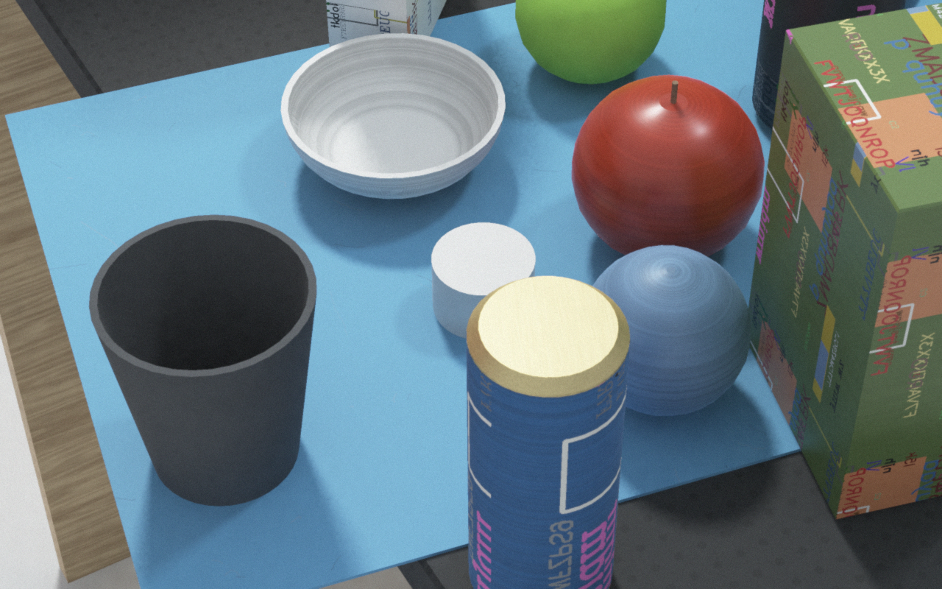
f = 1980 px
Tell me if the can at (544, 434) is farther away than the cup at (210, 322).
no
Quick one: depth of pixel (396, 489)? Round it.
76cm
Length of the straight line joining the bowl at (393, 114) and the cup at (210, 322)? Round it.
18cm
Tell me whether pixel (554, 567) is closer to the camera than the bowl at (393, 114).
yes
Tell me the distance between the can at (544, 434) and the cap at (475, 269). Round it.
18cm
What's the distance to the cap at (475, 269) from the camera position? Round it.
81cm
